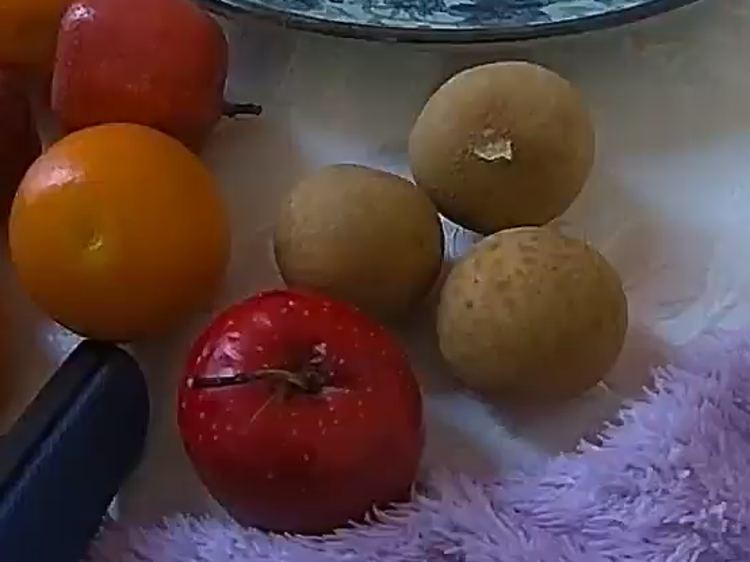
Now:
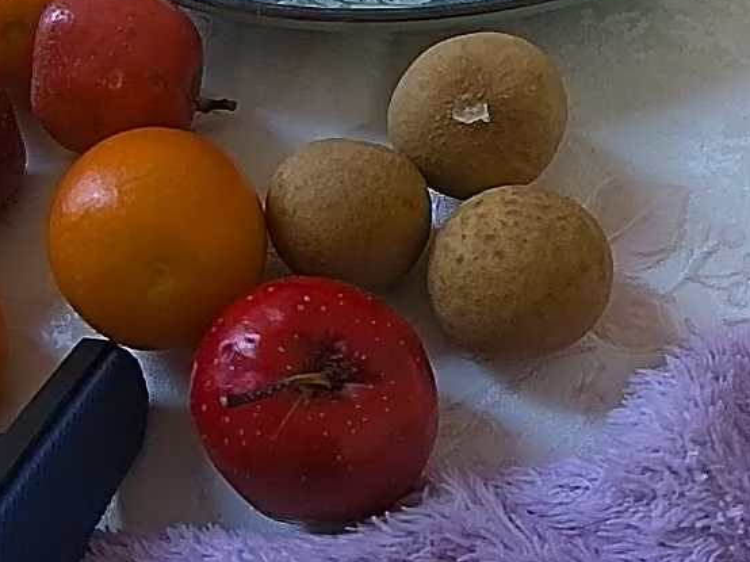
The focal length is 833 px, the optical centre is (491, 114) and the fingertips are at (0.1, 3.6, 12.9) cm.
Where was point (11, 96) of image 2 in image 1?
[30, 94]
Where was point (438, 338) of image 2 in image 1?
[441, 377]
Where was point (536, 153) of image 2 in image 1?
[558, 195]
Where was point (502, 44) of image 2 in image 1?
[531, 77]
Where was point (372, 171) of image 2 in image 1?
[383, 205]
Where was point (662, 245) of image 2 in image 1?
[681, 295]
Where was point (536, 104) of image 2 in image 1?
[561, 145]
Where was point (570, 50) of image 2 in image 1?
[605, 82]
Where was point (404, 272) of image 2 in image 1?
[410, 307]
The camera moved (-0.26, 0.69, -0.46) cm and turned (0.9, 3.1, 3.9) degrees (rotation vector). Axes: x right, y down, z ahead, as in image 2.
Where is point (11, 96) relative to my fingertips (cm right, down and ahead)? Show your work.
Same point in image 1: (30, 94)
Lens distortion: too large to triangulate
Estimated depth ≈ 13.2 cm
Right of the camera ≈ -8.6 cm
Down from the camera ≈ -0.3 cm
From the fingertips = (right, down, depth) − fingertips = (-8.6, -0.3, 13.2) − (0.1, 3.6, 12.9) = (-8.7, -3.9, 0.3) cm
If I closed now, would that point be between the fingertips? no
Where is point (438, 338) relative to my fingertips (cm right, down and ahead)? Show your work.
Same point in image 1: (441, 377)
Lens distortion: small
With the camera's turn undone = (441, 377) rotated by (-0.9, -3.1, -3.9) degrees = (414, 397)
Disparity in y = 397 − 338 = 59 px
Pixels from centre = 397 − 114 = 283 px
Depth = (focal length × move down − pixels from centre × move ahead) / disparity = (833 × 0.69 − 283 × (-0.46)) / 59 = (574.77 − (-130.18)) / 59 = 704.95 / 59 = 11.9 cm
Right of the camera = (x − centre x) × depth / focal length = (438 − 491) × 11.9 / 833 = -0.8 cm
Down from the camera = (y − centre y) × depth / focal length = (338 − 114) × 11.9 / 833 = 3.2 cm
From the fingertips = (right, down, depth) − fingertips = (-0.8, 3.2, 11.9) − (0.1, 3.6, 12.9) = (-0.9, -0.4, -1.0) cm
If I closed now, would that point be between the fingertips? yes
